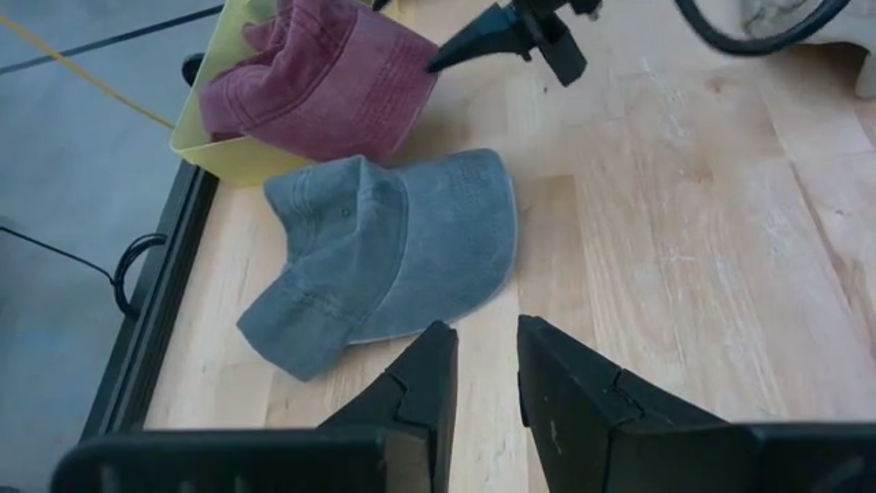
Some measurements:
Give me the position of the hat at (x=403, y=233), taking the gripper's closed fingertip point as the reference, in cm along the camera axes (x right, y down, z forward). -3.6, -3.1, 18.5
